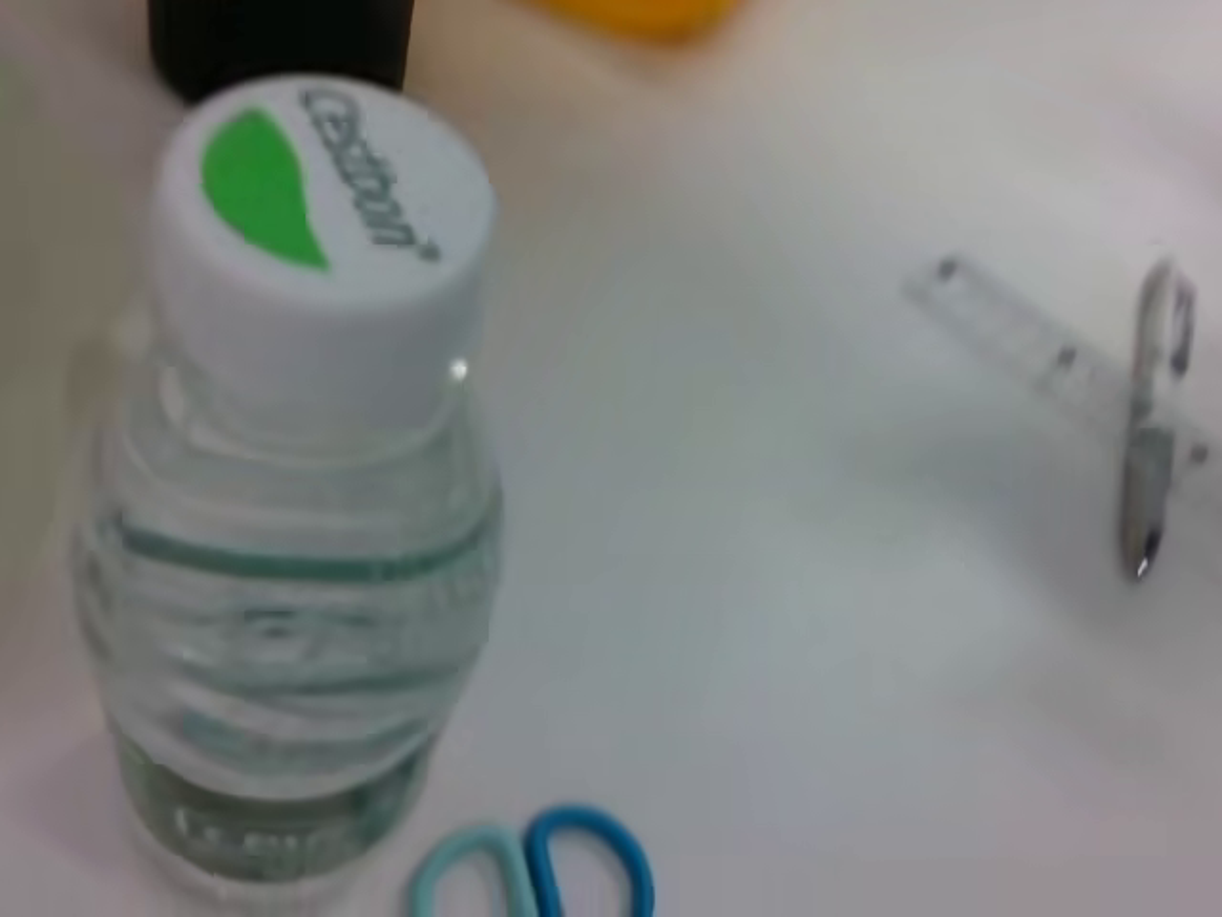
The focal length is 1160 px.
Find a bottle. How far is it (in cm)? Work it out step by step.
Position in the image: (214, 46)
Opposite edges: (151, 50), (405, 50)
Apparent size = 405 − 151 = 254 px
True size ≈ 7.6 cm
Depth = focal length × true size / apparent size = 1160 × 7.6 / 254 = 34.7 cm
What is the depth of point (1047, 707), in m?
0.317
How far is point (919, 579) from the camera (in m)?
0.330
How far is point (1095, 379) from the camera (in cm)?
39.5
